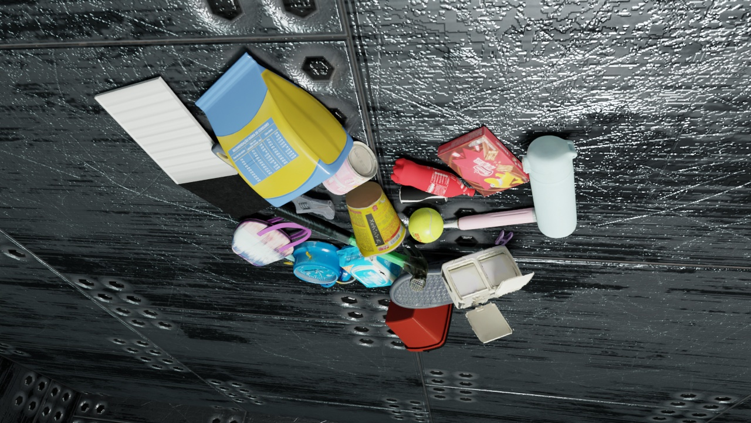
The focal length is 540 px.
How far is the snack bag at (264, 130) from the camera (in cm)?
81.6
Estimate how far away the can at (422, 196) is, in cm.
94.5
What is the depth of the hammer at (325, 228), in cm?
106.0
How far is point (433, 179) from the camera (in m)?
0.876
